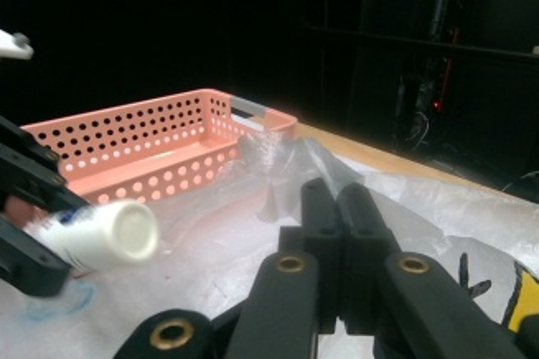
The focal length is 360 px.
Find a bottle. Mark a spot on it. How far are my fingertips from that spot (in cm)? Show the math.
Where the fingertips would meet: pixel (331, 218), depth ~ 11.2 cm
Bottle: pixel (103, 236), depth ~ 15.2 cm
Forward = object depth - fingertip depth = 15.2 - 11.2 = 4.0 cm
Right of the fingertips ~ -9.4 cm
Down from the fingertips ~ 1.0 cm
Distance = sqrt(forward**2 + right**2 + down**2) = sqrt(4.0**2 + (-9.4)**2 + 1.0**2) = 10.3 cm
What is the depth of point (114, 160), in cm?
49.7
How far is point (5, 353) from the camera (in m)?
0.254
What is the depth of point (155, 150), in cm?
53.5
